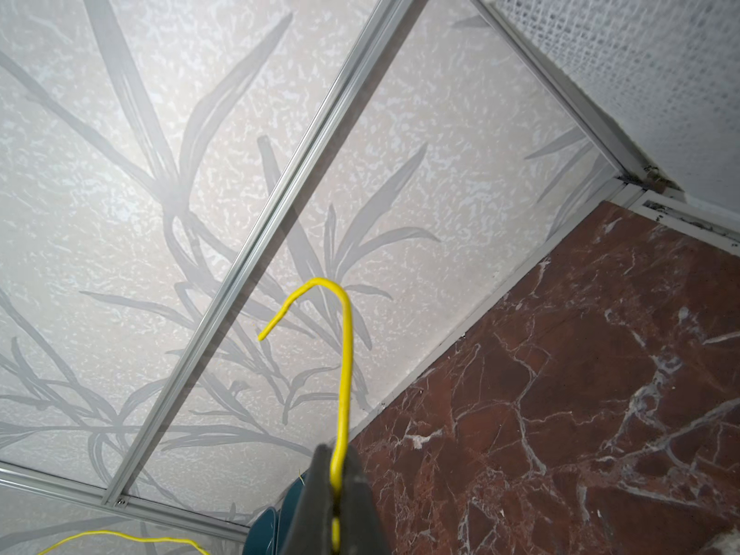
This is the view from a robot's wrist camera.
- How far is the spot at 476,349 from where the picture was taken?
- 539 millimetres.
- Report the point-to-point distance between the spot at 274,484 and the spot at 301,407.
- 299 millimetres.
- How much more depth does the spot at 61,274 have than the spot at 263,33?
- 94 millimetres.
- How far away does the spot at 282,365 sit from the point where this was shot?
- 619 millimetres.
- please estimate depth for the spot at 301,407
- 682 millimetres.
- What's the z-distance of the spot at 530,448 from the camera?
- 408 millimetres.
- I want to know how far the spot at 274,484 is from the camera.
- 809 millimetres.
